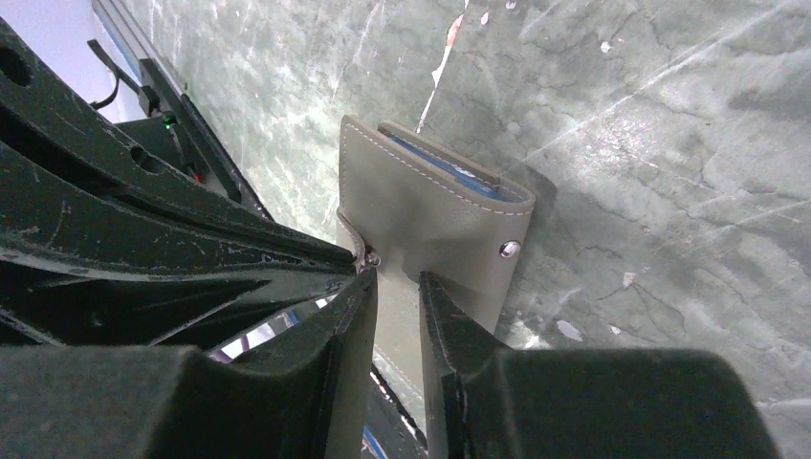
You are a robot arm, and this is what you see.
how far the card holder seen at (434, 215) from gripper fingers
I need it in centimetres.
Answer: 3.0 centimetres
